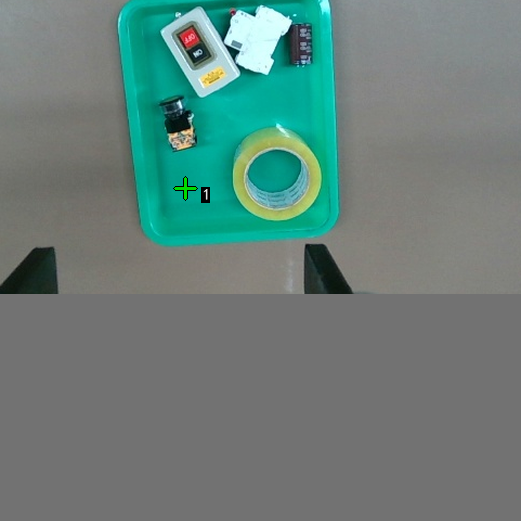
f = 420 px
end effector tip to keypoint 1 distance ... 17 inches
